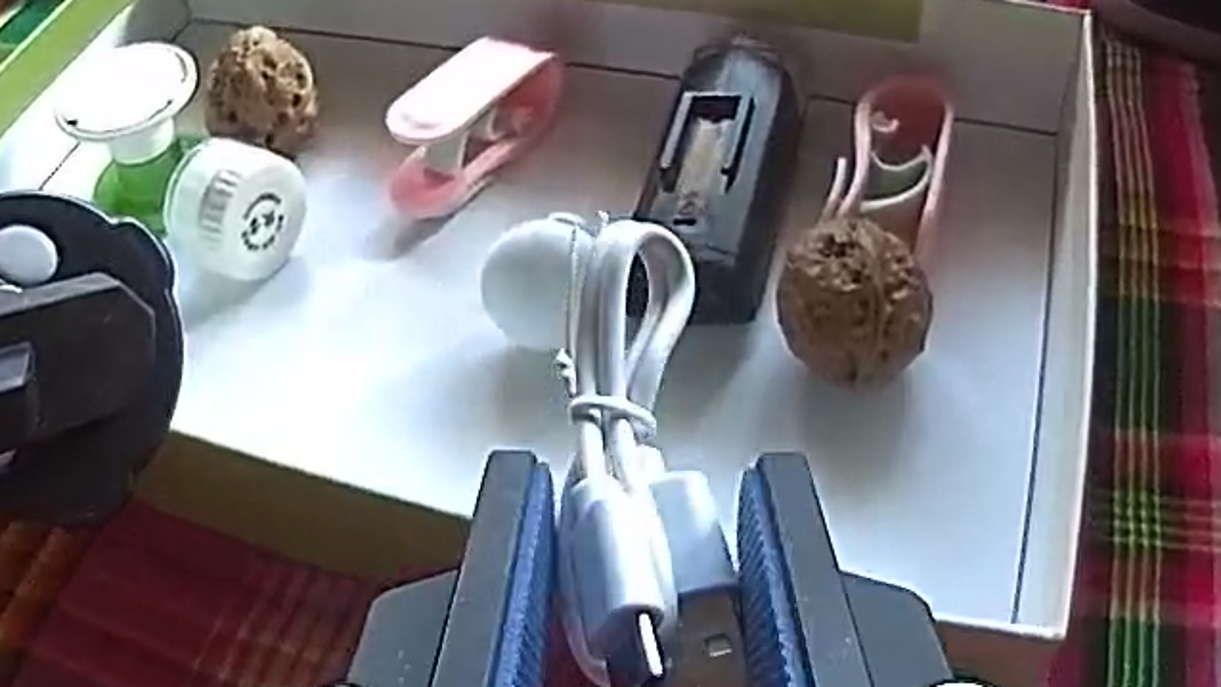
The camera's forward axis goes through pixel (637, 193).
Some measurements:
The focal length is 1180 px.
**Question:** Assuming the axes x right, y down, z forward, what is the location of the walnut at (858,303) in mm relative to the camera?
**Answer:** (39, 19, 201)

